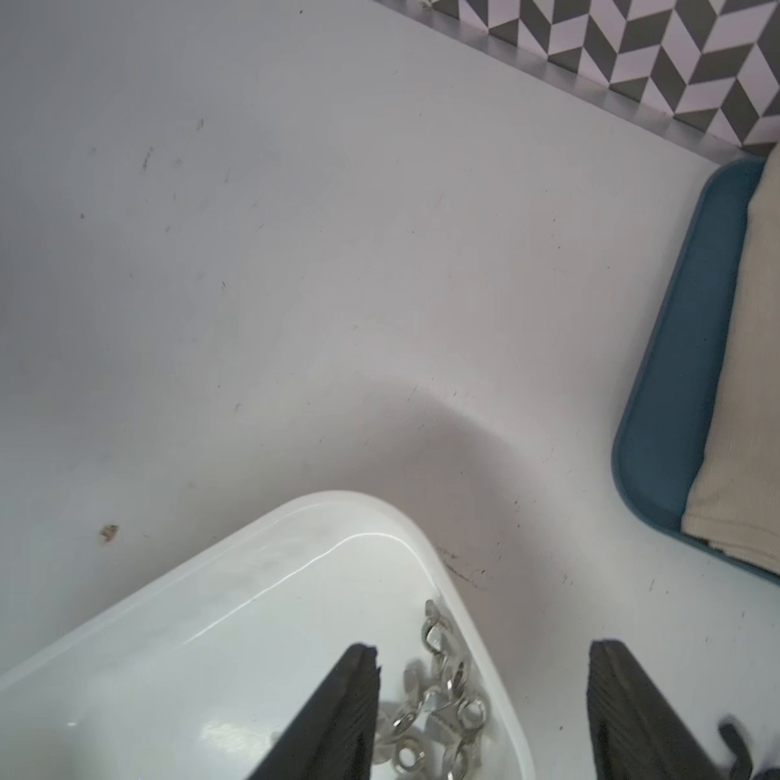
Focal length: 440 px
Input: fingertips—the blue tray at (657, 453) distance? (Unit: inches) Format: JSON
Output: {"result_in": 7.2}
